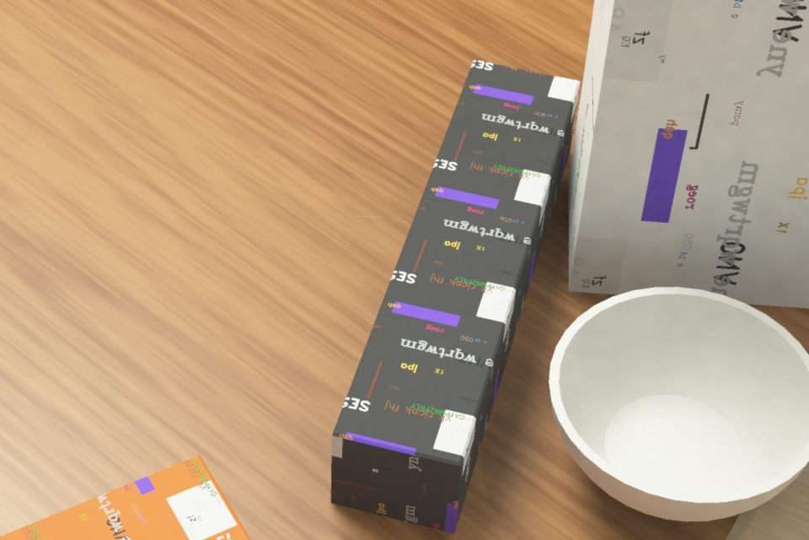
Operator: Guess how far point x=393, y=460 is from the lens. [inches] Roughly is fine. Digits only.
Robot: 21
Operator: Guess how far the box seen at x=454, y=301 is from the lens. [inches] Roughly is fine. Digits only.
Robot: 23
Operator: Guess how far the bowl seen at x=683, y=402 is from the lens. [inches] Roughly is fine. Digits only.
Robot: 24
Operator: Guess how far point x=794, y=68 is from the lens. [inches] Roughly is fine. Digits only.
Robot: 22
Operator: Guess how far point x=808, y=137 is from the lens. [inches] Roughly is fine. Digits only.
Robot: 23
Operator: Guess how far point x=664, y=249 is from the lens. [inches] Roughly is fine. Digits only.
Robot: 24
